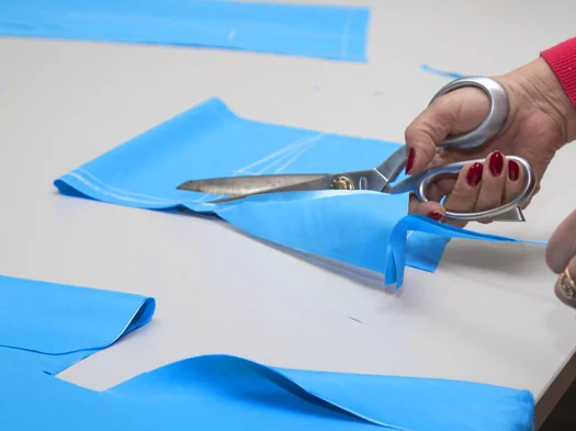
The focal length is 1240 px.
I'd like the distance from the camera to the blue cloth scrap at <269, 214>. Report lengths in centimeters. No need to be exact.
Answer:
Roughly 77 centimeters from the viewpoint.
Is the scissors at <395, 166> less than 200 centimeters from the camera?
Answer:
yes
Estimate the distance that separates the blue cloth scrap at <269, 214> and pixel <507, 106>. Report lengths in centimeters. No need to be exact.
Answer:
roughly 18 centimeters
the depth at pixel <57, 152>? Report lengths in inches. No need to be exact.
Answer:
That's 35 inches.
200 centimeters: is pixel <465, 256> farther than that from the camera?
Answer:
no
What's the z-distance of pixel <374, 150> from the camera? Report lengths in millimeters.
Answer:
Depth: 896 millimeters.
